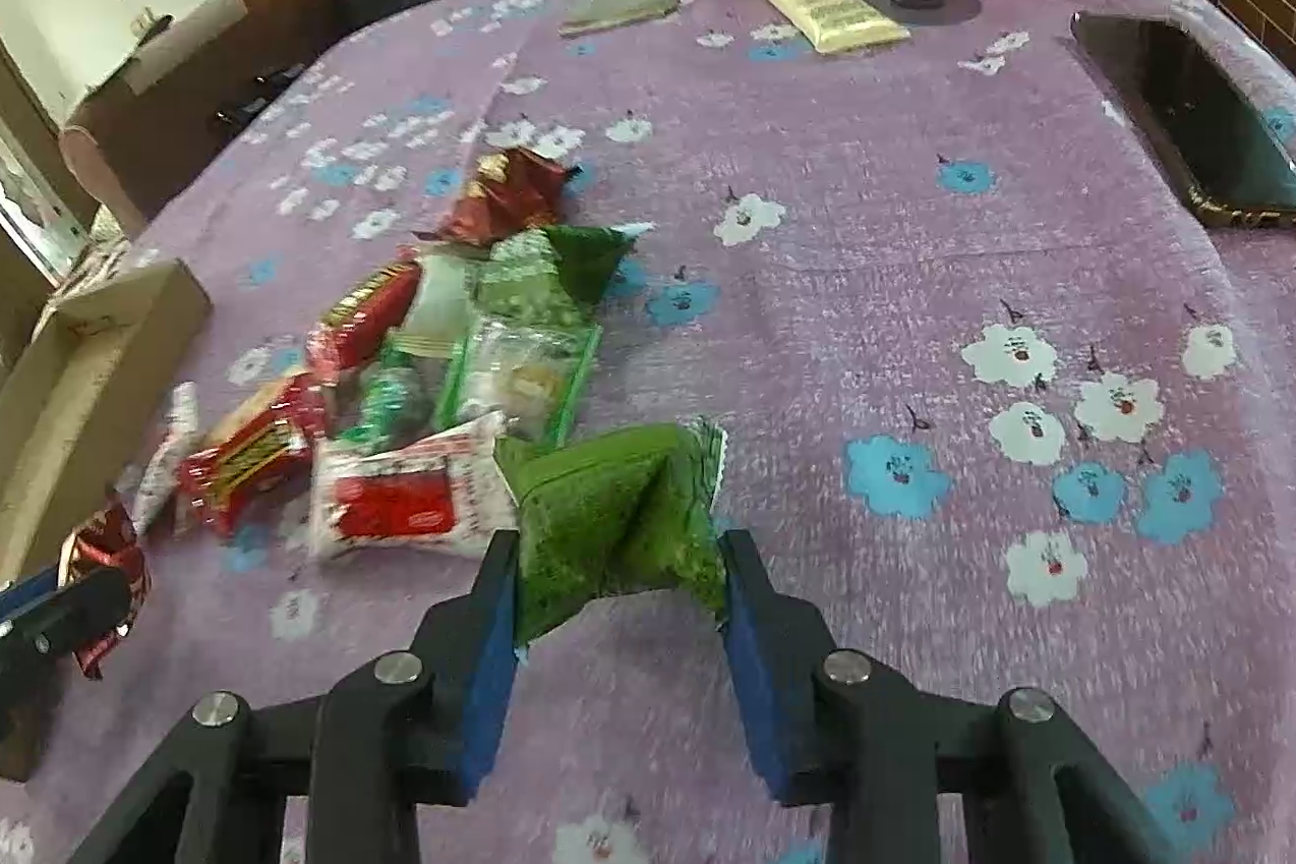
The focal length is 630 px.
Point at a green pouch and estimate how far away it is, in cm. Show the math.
Location: (611, 511)
Opposite edges: (519, 539), (709, 517)
Span in pixels = sqrt((709 - 519)**2 + (539 - 517)**2) = 191 px
Real span ~ 3.4 cm
Distance = focal length * real span / span in pixels = 630 * 3.4 / 191 = 11.2 cm
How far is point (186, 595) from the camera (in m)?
0.181
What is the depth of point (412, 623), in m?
0.153
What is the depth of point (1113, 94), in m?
0.189
